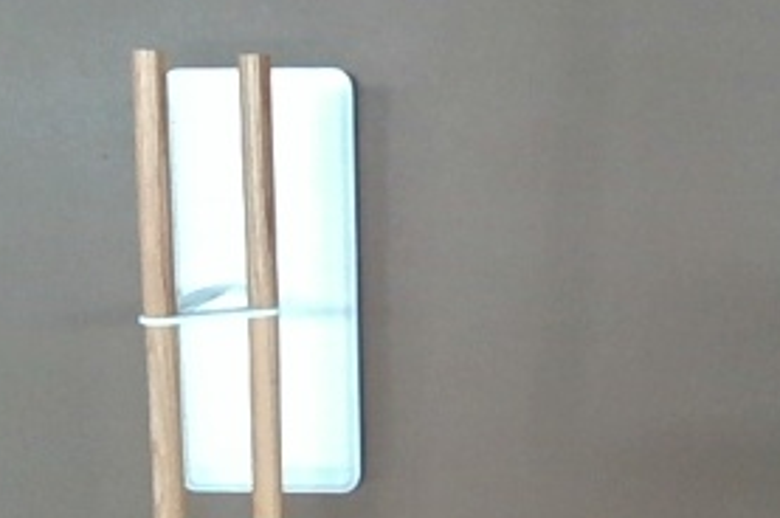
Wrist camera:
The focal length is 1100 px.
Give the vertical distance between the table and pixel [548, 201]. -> Its height is 0.0 centimeters.
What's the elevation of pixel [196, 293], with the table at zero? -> It's 1.6 centimeters up.
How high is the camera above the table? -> The camera is at 62.3 centimeters.
